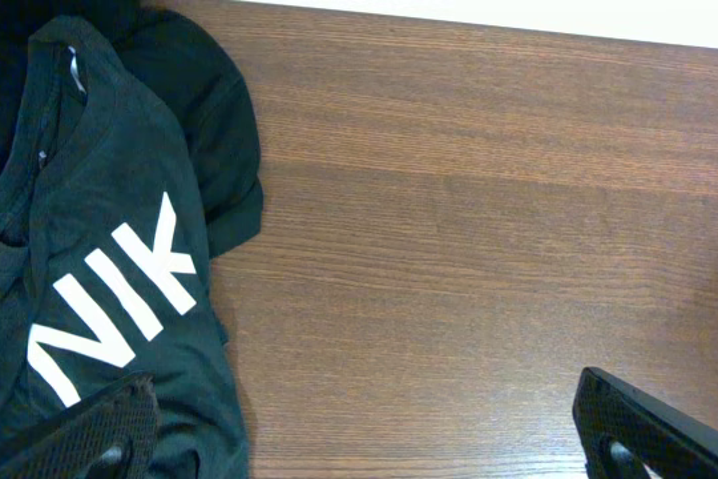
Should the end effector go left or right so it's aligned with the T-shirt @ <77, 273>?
left
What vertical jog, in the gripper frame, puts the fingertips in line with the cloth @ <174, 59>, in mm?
up by 49 mm
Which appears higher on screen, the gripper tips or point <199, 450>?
the gripper tips
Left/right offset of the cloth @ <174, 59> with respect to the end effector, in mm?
left by 171 mm
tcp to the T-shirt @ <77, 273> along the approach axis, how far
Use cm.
21.7 cm
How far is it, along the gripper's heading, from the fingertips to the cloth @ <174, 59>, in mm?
336 mm
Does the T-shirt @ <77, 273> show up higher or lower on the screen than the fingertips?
higher
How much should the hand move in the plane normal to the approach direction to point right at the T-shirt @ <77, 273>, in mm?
left by 227 mm and down by 98 mm
